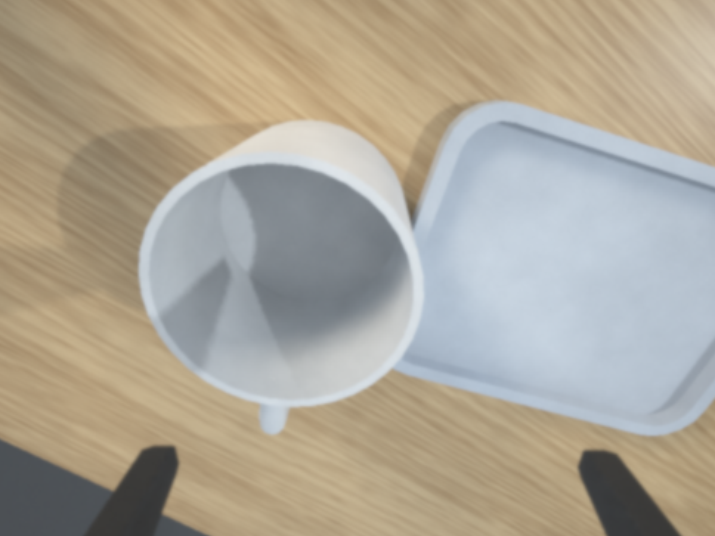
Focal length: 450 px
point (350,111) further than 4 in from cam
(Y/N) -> Y
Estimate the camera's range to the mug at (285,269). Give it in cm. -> 21.3
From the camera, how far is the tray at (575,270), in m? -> 0.210
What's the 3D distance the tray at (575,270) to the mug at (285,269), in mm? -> 137
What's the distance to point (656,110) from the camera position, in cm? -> 18.3
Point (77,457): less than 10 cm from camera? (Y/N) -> N
